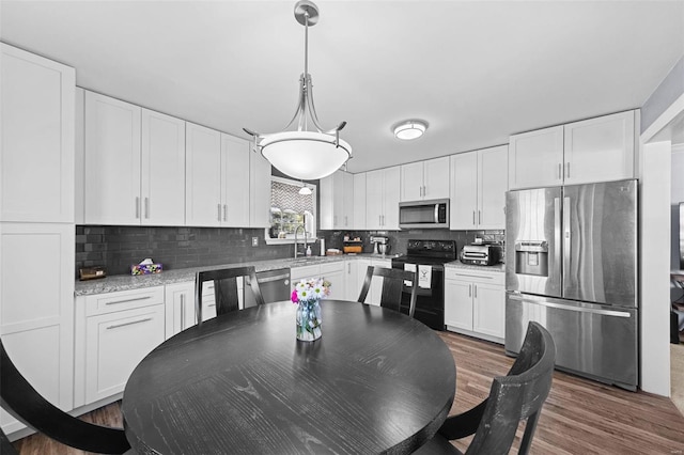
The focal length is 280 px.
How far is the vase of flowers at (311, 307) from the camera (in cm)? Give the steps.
Opposite edges: (313, 277), (302, 341)
True size ≈ 32.1 cm
Size in pixels = √((313 - 302)² + (341 - 277)²) = 65 px
Depth = focal length · true size / size in pixels = 280 · 32.1 / 65 = 138.3 cm
